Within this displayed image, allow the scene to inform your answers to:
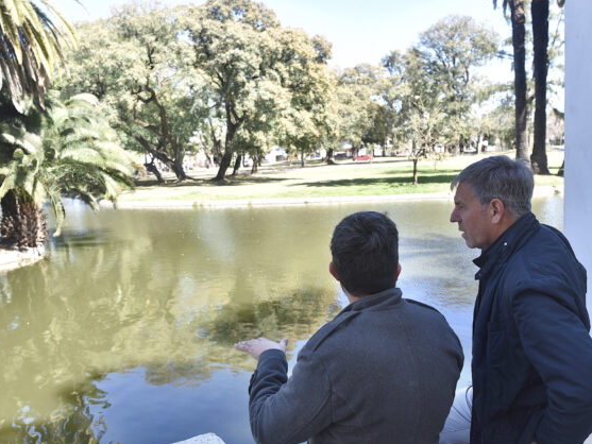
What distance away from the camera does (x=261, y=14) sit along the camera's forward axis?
41245 mm

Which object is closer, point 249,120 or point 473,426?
point 473,426

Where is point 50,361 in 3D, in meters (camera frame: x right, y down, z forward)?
(-3.48, 1.98, 7.82)

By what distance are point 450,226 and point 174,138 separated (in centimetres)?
2801

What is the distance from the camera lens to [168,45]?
36.9 meters

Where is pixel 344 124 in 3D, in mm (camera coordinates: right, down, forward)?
(4539, -9079, 53508)

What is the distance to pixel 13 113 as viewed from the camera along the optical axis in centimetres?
1620

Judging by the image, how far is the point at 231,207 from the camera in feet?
87.8

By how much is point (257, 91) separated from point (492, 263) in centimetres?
3516

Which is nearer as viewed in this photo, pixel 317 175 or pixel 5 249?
pixel 5 249

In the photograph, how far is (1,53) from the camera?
47.0 feet

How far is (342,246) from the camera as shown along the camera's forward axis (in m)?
1.65

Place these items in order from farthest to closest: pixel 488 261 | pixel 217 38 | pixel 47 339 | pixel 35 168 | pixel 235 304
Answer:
1. pixel 217 38
2. pixel 35 168
3. pixel 235 304
4. pixel 47 339
5. pixel 488 261

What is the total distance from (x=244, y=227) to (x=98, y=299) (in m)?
9.07

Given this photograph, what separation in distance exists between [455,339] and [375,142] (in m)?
69.5

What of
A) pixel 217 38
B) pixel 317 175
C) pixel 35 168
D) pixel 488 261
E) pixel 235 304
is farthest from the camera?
pixel 317 175

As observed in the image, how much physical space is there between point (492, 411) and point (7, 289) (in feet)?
40.5

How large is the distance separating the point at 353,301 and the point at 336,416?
1.15ft

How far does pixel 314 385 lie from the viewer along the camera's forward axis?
59.6 inches

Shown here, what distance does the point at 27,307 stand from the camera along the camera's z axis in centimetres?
1056

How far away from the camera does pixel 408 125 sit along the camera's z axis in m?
33.0

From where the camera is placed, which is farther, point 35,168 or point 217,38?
point 217,38

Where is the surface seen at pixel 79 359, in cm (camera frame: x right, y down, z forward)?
(-308, 196, 787)
